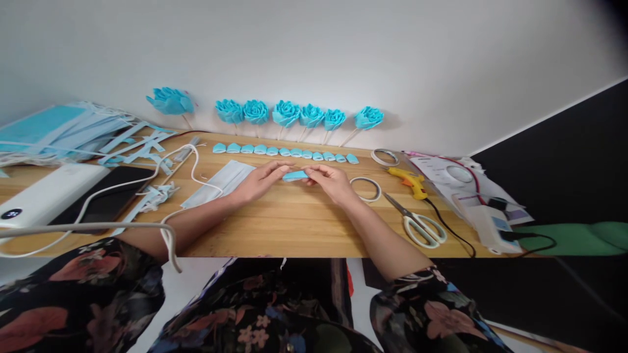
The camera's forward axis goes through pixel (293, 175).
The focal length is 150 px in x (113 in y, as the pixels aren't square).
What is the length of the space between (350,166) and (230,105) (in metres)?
0.37

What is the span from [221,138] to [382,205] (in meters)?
0.48

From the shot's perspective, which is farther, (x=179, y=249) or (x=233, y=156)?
(x=233, y=156)

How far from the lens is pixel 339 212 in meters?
0.34

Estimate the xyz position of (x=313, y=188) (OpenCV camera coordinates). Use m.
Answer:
(0.047, 0.041, 0.367)

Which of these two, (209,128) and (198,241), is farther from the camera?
(209,128)

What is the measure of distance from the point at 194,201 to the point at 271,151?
0.24 m

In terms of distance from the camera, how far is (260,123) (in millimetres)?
375

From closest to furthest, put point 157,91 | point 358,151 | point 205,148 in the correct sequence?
point 157,91
point 205,148
point 358,151

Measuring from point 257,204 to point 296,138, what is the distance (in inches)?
11.53

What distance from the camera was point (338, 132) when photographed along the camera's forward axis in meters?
0.46

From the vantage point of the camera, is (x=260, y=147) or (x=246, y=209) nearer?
(x=246, y=209)

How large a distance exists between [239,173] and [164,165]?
16.1cm

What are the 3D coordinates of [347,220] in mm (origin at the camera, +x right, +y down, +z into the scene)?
(116, 125, 328)

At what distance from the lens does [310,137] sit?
47.6cm

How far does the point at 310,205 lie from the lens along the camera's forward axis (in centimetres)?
33.6

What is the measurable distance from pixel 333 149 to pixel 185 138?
0.42m

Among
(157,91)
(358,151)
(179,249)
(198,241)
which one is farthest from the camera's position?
(358,151)

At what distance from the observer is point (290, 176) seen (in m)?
0.31

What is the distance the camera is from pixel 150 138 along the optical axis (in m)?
0.37

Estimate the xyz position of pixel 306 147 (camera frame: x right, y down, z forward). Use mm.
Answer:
(39, -115, 469)

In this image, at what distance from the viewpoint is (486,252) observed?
1.125 feet

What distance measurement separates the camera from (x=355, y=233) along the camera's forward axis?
311 millimetres
